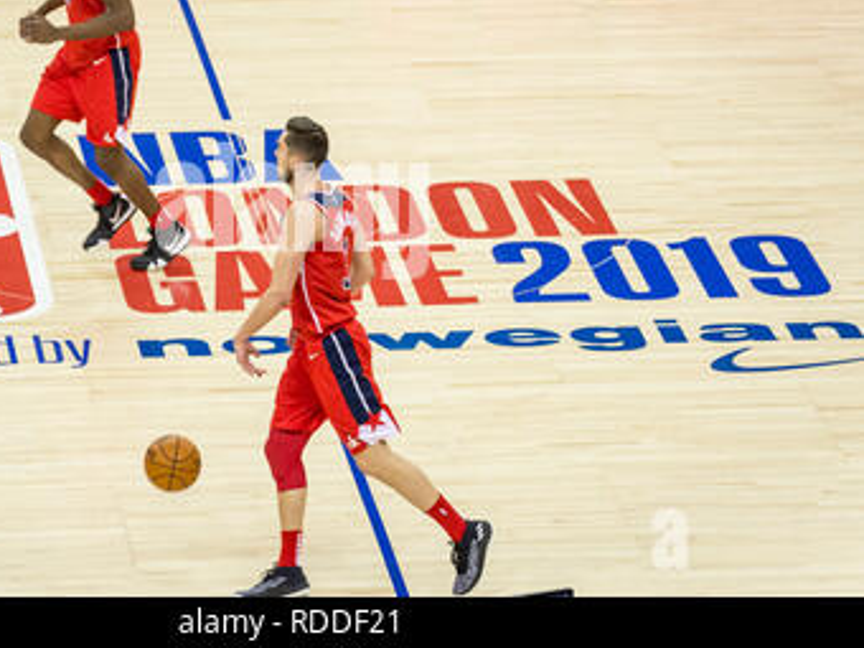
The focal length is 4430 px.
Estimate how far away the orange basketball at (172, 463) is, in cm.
1500.0
